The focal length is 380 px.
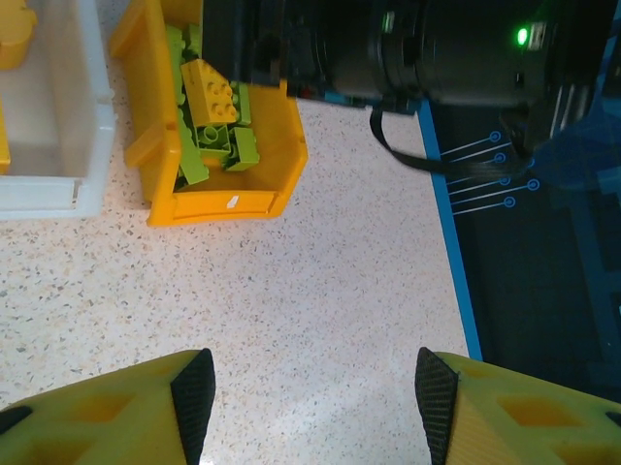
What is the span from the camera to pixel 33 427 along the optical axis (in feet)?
0.19

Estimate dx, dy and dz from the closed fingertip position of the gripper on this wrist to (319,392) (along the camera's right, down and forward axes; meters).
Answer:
(0.008, 0.129, 0.288)

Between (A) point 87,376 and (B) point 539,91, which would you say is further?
(A) point 87,376

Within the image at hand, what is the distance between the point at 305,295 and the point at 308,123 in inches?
7.81

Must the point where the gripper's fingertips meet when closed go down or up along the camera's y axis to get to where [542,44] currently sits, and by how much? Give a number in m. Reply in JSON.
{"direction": "up", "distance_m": 0.096}

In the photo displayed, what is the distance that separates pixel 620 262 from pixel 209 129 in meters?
0.56

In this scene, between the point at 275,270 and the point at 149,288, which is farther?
the point at 275,270

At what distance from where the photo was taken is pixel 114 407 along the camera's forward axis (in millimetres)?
69

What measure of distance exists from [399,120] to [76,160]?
1.549 ft

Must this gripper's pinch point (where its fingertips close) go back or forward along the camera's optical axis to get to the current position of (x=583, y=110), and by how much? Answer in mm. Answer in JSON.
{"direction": "forward", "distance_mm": 41}

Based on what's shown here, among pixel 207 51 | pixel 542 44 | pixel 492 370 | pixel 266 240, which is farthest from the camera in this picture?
pixel 266 240

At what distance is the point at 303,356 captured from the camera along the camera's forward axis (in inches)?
14.73

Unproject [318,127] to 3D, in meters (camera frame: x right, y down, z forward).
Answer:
(0.010, -0.125, 0.452)

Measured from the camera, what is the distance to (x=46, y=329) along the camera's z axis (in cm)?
23.6

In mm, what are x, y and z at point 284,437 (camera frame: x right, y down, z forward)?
(-23, 188, 342)

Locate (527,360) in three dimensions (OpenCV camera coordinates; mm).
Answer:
(352, 210, 608)

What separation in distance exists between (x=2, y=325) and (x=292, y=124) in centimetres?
23.9

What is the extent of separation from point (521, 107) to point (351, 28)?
0.254 ft

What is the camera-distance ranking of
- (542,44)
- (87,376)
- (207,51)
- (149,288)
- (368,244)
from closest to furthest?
(542,44) < (207,51) < (87,376) < (149,288) < (368,244)

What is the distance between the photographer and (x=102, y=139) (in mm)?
210

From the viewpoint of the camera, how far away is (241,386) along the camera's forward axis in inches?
12.66

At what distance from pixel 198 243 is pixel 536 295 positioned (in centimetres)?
53.5

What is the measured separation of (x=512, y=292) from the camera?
2.023 ft

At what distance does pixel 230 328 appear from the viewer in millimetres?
325

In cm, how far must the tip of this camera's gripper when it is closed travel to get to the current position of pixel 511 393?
4.4

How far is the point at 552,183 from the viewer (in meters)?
0.56

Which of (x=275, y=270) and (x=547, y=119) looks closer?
(x=547, y=119)
